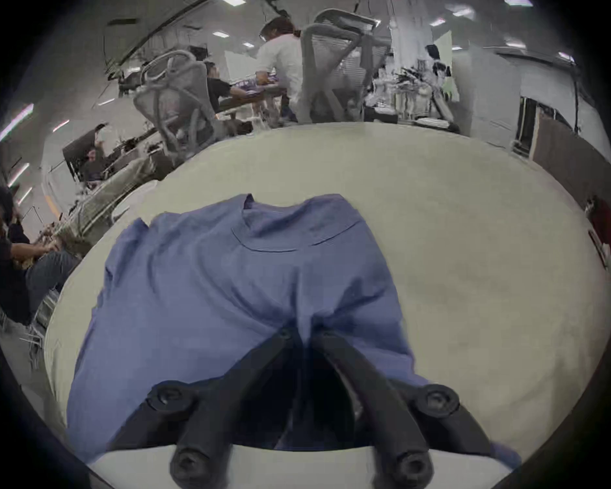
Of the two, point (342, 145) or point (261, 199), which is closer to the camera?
point (261, 199)

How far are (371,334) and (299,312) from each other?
2.04 inches

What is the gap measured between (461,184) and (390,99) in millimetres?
3695

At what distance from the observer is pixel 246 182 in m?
0.331

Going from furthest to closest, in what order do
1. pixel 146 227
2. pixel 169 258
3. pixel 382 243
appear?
1. pixel 146 227
2. pixel 169 258
3. pixel 382 243

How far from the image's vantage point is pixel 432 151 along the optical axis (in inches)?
14.80

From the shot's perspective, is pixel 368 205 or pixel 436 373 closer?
pixel 436 373

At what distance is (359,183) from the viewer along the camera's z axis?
26.9 cm

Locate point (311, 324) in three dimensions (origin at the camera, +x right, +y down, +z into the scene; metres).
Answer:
(0.004, 0.052, 0.114)

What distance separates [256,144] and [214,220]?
0.462 m

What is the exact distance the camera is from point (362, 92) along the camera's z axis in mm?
715

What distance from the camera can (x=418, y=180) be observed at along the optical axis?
261 mm

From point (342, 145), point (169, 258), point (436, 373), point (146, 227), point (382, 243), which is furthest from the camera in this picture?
point (342, 145)

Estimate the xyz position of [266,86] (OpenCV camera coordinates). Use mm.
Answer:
(-203, -832, 728)

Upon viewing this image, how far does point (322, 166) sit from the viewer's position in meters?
0.332

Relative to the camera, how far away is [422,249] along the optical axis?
16.2 centimetres

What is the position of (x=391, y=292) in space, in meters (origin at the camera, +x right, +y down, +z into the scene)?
(0.065, 0.037, 0.129)

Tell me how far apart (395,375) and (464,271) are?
122mm

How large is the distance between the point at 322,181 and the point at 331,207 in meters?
0.101

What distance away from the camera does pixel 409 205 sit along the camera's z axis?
21.6 cm

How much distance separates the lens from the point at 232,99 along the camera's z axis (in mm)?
1111

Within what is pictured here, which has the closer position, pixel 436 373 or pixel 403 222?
pixel 436 373

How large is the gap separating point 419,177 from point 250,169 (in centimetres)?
34.2
